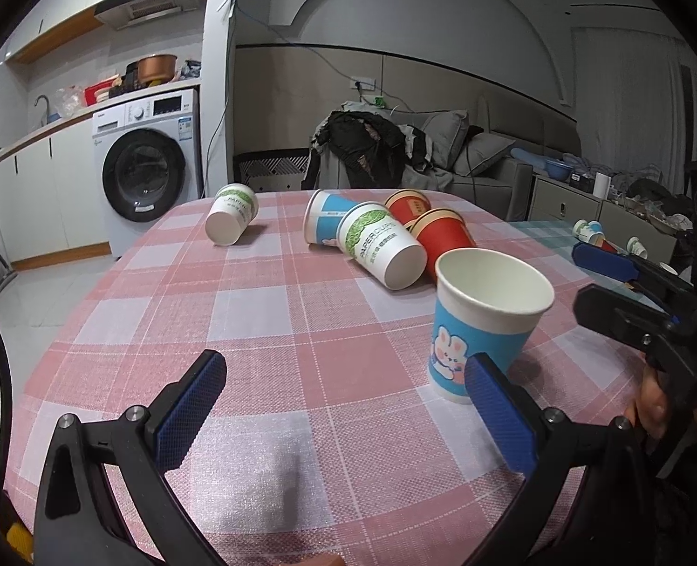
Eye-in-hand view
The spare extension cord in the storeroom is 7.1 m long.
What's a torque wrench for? It tightens a bolt or nut to a set torque.
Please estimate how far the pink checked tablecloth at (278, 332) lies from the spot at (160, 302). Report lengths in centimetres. 14.1 centimetres
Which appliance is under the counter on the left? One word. Washer
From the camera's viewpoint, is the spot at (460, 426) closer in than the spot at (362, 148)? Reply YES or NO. YES
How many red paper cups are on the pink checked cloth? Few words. Two red cups
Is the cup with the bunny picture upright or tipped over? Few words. Standing upright
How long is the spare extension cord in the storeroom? The spare extension cord is 7.1 m long.
